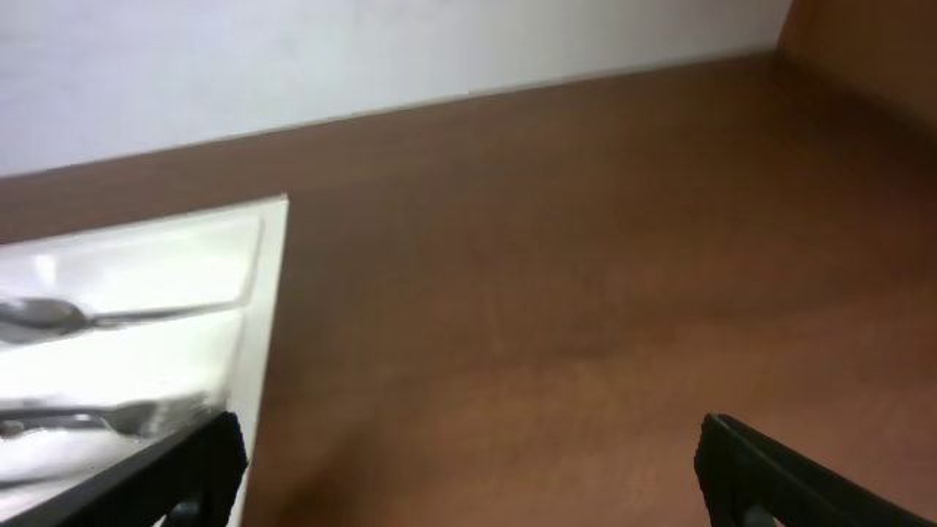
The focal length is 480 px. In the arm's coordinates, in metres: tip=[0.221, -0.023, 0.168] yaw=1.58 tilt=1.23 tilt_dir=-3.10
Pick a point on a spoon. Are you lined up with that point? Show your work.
Spoon: pixel (37, 319)
Where the gripper would land if it went straight down: below the picture
Error right in the picture ≈ -0.349 m
Error up in the picture ≈ 0.183 m
Picture right, in the arm's axes = (cos(yaw), sin(yaw)) = (cos(1.58), sin(1.58)) = (-0.009, 1.000)
Picture up, in the arm's axes = (-sin(yaw), cos(yaw)) = (-1.000, -0.009)
Move = error right × picture right + error up × picture up = -0.349 × (-0.009, 1.000) + 0.183 × (-1.000, -0.009) = (-0.180, -0.351) m
New position = tip + move = (0.221, -0.023) + (-0.180, -0.351) = (0.041, -0.374) m
Length of the move = √((-0.180)² + (-0.351)²) = 0.394 m
Lined up (within 0.02 m)? 0.394 ≥ 0.02, so no
